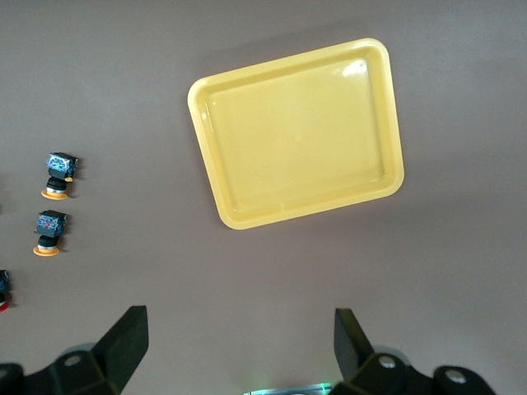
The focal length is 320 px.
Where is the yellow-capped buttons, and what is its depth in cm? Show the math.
Position in the image: (48, 232)
Opposite edges: (43, 256), (53, 210)
Size in pixels = sqrt((53 - 43)**2 + (256 - 210)**2) = 47 px
Actual size ~ 8.8 cm
Depth = focal length * actual size / size in pixels = 320 * 8.8 / 47 = 59.9 cm
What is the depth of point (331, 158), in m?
0.568
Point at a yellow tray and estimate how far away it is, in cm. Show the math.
Position in the image: (296, 132)
Opposite edges: (203, 159), (396, 112)
Size in pixels = sqrt((396 - 203)**2 + (159 - 112)**2) = 199 px
Actual size ~ 33.1 cm
Depth = focal length * actual size / size in pixels = 320 * 33.1 / 199 = 53.2 cm
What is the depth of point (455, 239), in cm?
60.7
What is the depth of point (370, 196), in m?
0.563
